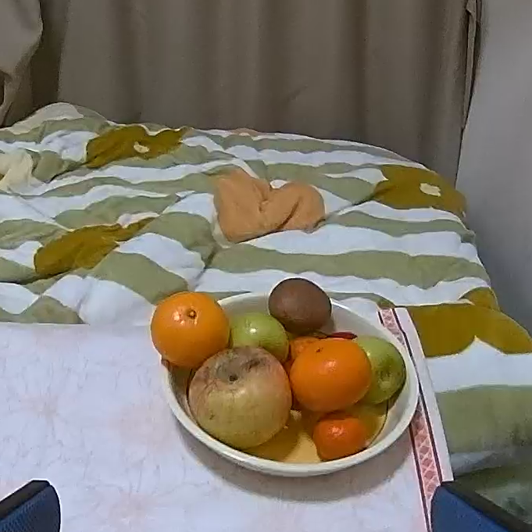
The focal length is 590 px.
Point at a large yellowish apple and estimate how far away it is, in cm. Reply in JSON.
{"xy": [239, 396], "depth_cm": 38.5}
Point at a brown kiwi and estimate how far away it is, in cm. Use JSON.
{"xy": [300, 306], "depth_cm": 47.7}
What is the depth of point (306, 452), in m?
0.42
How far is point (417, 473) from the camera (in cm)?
41.5
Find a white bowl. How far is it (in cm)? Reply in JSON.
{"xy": [388, 435], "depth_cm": 40.1}
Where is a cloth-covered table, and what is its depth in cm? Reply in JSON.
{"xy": [46, 431], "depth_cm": 43.4}
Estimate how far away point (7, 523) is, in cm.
10.3
